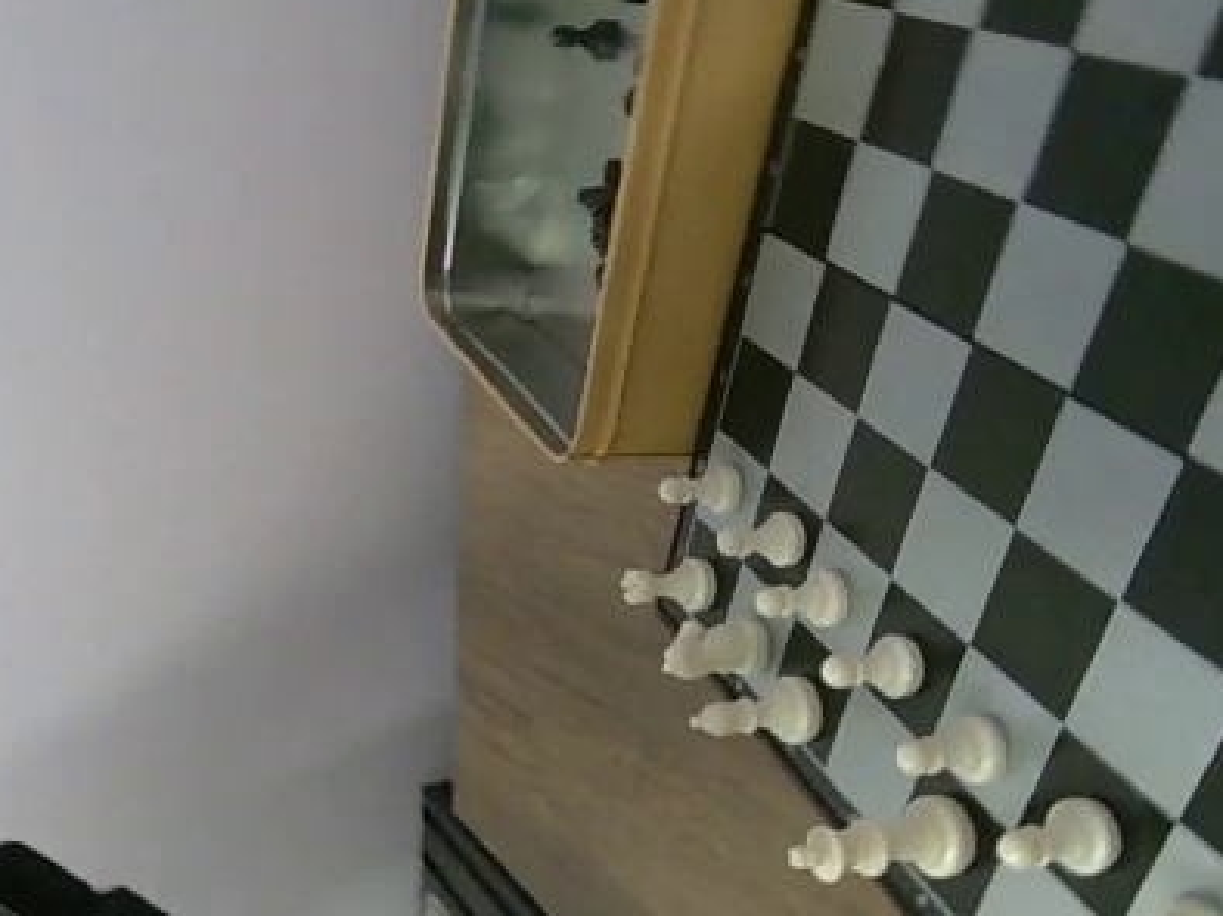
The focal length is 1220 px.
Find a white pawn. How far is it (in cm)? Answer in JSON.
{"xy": [1075, 839], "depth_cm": 25.1}
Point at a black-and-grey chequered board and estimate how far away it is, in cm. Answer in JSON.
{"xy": [1091, 380], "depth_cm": 25.0}
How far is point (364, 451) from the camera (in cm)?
72.2
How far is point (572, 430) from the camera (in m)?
0.432
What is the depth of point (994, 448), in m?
0.277
